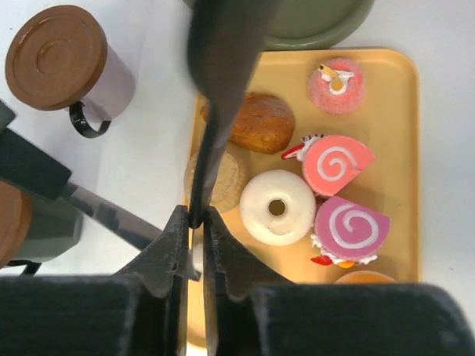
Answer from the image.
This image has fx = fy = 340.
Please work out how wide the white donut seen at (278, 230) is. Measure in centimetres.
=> 6.7
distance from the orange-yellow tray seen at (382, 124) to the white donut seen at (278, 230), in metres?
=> 0.150
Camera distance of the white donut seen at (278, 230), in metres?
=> 0.303
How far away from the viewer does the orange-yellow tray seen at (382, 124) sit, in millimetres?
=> 330
